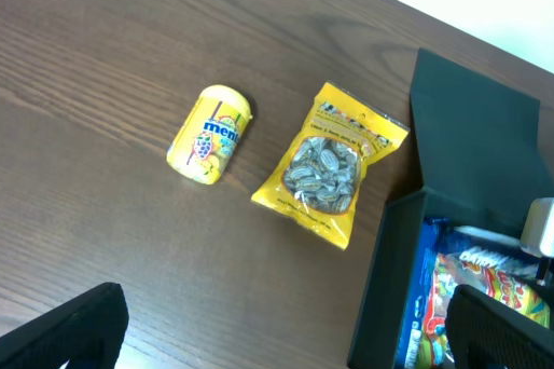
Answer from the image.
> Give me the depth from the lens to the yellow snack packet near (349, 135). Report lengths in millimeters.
387
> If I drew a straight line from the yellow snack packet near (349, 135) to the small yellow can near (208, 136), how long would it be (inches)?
6.1
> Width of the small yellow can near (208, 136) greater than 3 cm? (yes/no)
Yes
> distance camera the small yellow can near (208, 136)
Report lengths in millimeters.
334
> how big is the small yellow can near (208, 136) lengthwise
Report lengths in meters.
0.098
